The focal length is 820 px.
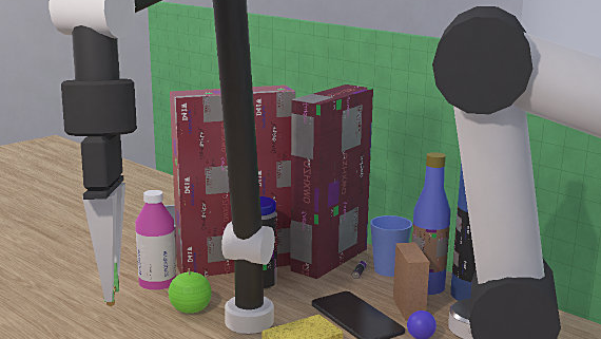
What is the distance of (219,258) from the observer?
1399 mm

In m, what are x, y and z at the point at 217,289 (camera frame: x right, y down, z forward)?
(-0.137, 0.199, 1.350)

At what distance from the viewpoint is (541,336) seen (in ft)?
3.206

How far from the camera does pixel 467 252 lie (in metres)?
1.285

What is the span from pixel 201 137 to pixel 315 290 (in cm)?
31.4

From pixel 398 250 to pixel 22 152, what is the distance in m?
1.215

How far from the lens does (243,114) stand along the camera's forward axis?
1.091m

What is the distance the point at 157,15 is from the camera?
7.917ft

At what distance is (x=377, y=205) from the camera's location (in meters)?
1.969

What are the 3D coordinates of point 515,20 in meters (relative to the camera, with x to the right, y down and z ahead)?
(0.247, -0.171, 0.945)

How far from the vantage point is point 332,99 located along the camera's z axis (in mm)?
1336

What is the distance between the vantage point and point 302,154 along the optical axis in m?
1.349

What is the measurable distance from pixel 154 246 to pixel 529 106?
0.668m

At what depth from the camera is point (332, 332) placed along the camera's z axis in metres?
1.160

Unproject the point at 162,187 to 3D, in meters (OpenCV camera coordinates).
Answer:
(-0.312, 0.041, 1.859)
